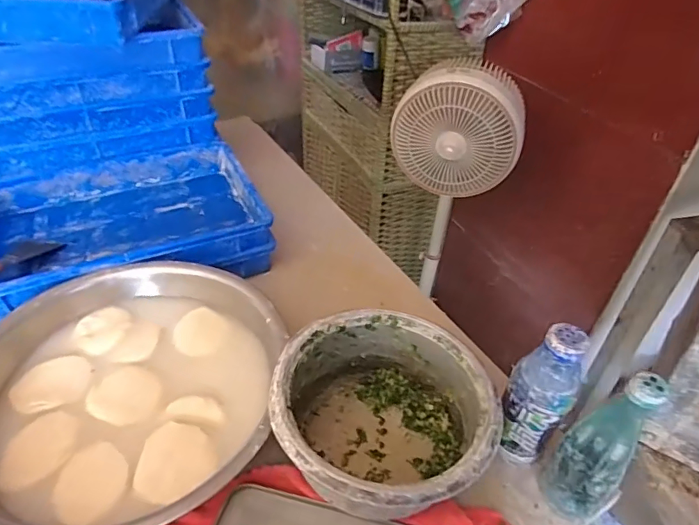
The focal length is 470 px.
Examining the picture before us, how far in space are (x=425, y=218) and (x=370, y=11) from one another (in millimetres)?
641

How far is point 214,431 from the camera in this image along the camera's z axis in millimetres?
563

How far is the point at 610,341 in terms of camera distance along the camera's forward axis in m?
1.043

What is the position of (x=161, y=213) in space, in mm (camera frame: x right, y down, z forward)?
(-355, -93, 895)

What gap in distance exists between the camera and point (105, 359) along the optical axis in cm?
63.0

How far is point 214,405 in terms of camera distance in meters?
0.591

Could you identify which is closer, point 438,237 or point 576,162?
point 576,162

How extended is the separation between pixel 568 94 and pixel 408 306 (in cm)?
64.8

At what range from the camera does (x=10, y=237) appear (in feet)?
2.743

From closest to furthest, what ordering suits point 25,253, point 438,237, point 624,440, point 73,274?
1. point 624,440
2. point 73,274
3. point 25,253
4. point 438,237

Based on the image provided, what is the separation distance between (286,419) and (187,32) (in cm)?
70.8

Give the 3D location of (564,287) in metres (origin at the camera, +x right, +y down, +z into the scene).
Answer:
(0.558, 0.066, 1.231)

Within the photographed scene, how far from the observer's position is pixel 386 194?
4.584ft

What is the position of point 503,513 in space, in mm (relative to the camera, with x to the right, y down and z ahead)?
(184, 300, 567)

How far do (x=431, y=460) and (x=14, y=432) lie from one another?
0.499 m

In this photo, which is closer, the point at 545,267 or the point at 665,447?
the point at 665,447

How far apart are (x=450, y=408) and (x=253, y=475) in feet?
0.877

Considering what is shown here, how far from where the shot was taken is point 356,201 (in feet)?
5.086

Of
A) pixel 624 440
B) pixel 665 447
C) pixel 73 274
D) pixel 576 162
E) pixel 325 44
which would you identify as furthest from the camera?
pixel 325 44

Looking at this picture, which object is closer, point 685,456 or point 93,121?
point 685,456

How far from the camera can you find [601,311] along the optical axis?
112.3 cm

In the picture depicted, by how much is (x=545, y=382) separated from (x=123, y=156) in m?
0.829

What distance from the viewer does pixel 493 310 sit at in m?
1.524
